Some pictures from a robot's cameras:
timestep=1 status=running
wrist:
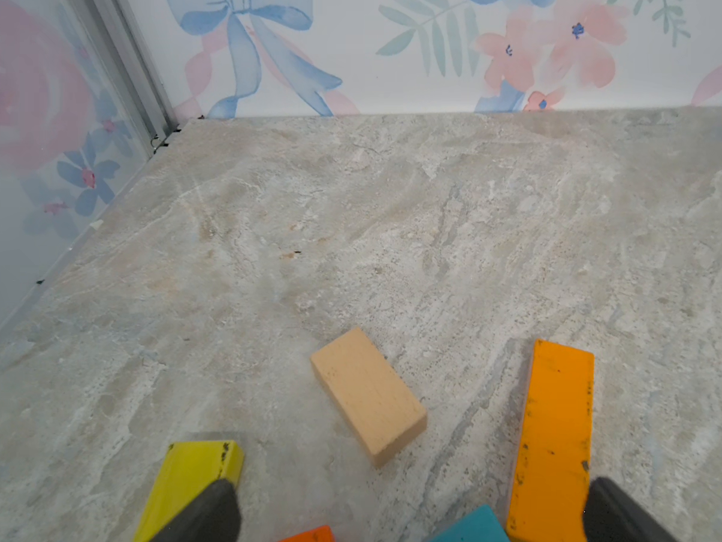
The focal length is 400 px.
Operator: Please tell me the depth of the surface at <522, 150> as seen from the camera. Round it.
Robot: 34 centimetres
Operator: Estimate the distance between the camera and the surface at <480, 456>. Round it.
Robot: 17 centimetres
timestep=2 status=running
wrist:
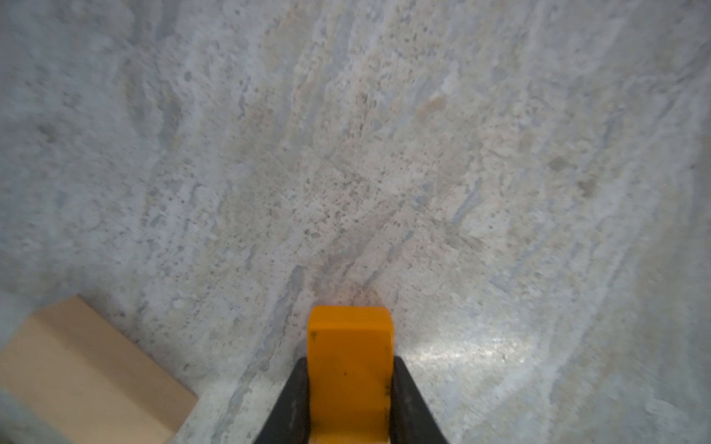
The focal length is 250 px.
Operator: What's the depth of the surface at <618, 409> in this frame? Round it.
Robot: 10 centimetres
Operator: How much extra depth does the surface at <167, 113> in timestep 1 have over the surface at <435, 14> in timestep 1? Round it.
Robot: 10 centimetres
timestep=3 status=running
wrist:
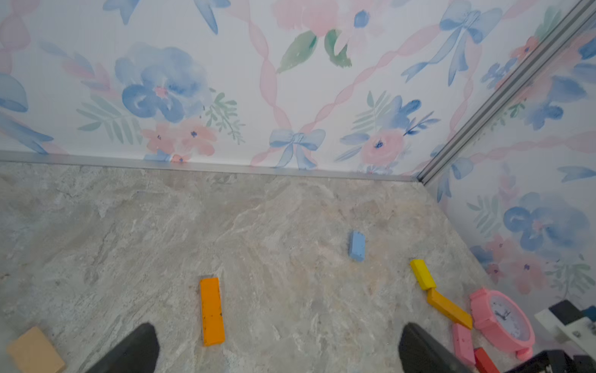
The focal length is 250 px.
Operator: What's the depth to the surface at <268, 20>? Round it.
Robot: 42 centimetres
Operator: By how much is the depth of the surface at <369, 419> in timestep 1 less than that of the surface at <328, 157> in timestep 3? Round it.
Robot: 51 centimetres
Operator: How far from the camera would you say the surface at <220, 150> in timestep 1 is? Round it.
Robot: 39 centimetres
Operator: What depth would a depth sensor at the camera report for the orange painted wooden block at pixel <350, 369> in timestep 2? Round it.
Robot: 8 centimetres
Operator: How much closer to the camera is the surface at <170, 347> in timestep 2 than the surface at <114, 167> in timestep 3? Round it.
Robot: 37 centimetres
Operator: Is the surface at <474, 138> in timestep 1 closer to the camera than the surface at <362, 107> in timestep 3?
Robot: yes
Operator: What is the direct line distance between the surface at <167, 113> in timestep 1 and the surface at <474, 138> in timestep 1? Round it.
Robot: 34 centimetres
